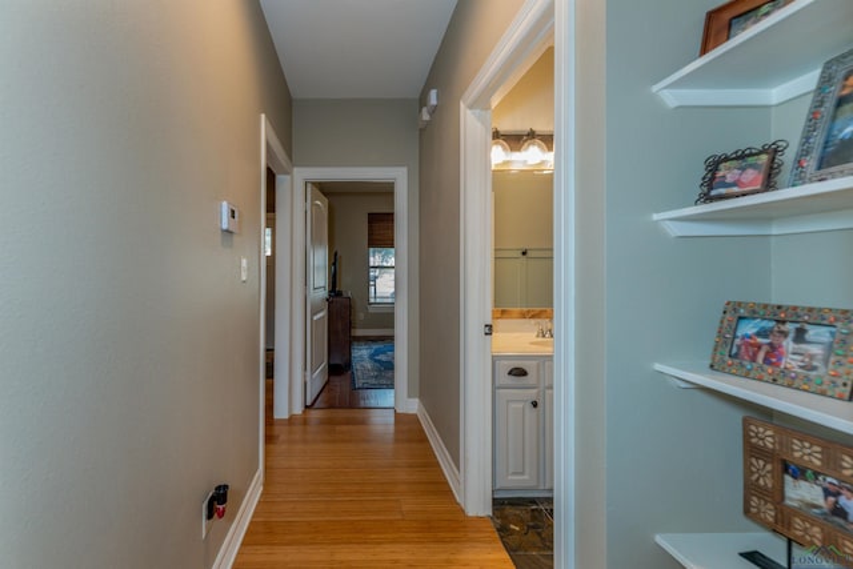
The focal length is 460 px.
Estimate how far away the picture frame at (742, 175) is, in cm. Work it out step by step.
Edge pixels: (697, 203), (787, 142)
Actual size ~ 22.3 cm
Apparent size = sqrt((787 - 697)**2 + (203 - 142)**2) = 109 px
Depth = focal length * actual size / apparent size = 460 * 22.3 / 109 = 94.1 cm
